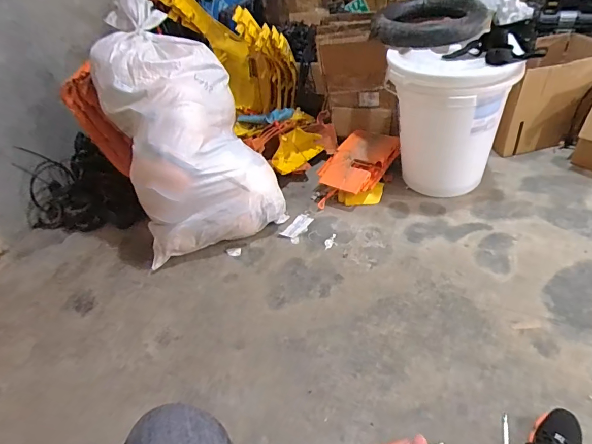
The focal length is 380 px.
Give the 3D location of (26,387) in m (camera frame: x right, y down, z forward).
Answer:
(-0.858, 0.535, 1.285)

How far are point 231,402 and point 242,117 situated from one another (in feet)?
4.12

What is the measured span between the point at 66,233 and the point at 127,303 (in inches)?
29.63

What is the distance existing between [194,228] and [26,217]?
29.65 inches

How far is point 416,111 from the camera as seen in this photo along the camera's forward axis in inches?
51.31

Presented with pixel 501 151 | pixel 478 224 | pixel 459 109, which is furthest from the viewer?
pixel 501 151

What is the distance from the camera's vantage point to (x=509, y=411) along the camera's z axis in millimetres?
899

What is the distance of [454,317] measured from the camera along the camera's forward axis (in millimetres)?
1115

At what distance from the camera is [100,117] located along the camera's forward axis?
125.4 centimetres

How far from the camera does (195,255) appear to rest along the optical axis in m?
1.47

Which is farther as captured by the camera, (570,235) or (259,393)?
(570,235)

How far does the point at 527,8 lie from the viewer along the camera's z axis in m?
2.13

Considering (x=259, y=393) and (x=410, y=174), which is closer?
(x=259, y=393)

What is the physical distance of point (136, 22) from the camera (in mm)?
1198

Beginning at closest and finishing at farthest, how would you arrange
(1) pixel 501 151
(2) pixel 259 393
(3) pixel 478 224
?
1. (2) pixel 259 393
2. (3) pixel 478 224
3. (1) pixel 501 151

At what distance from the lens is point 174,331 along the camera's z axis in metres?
1.29

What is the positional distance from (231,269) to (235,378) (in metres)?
0.42

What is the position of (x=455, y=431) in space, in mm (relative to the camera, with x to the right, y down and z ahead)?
(393, 517, 882)

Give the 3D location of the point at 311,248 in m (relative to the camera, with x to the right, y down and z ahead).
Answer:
(0.062, 0.102, 1.428)

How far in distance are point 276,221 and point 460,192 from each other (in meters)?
0.76

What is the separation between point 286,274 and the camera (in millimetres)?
1343

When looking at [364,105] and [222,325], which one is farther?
[364,105]

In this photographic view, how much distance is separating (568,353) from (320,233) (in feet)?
2.92
